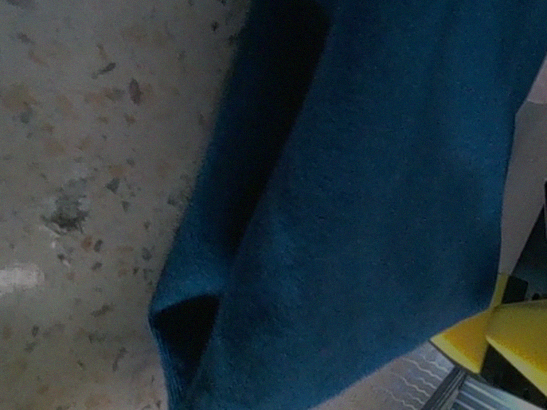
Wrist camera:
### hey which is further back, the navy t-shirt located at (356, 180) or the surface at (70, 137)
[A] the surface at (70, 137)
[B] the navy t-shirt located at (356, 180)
[B]

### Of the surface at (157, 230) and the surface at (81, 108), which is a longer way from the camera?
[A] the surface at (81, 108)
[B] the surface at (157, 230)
[B]

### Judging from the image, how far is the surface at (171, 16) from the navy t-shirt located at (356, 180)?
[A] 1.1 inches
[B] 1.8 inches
[B]

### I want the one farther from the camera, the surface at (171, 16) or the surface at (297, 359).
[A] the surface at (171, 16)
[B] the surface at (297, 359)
[B]

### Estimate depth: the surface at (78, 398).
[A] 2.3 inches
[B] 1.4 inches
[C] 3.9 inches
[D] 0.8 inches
[C]

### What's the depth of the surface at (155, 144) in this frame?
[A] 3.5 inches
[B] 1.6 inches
[A]

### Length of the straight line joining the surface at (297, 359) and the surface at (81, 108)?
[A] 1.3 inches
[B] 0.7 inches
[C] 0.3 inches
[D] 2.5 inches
[D]

